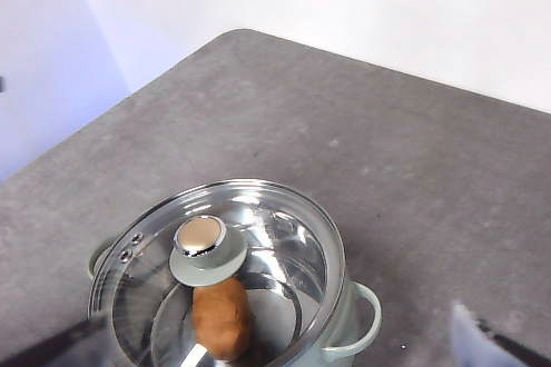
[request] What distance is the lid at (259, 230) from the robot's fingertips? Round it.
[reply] 40 cm
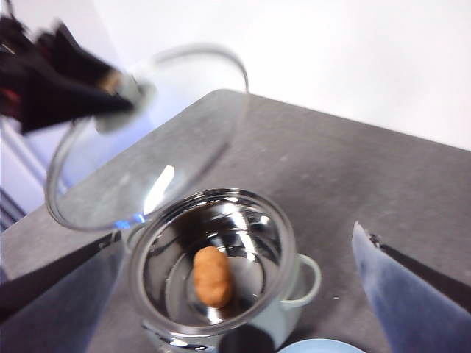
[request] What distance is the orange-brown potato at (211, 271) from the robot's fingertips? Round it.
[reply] 35 cm
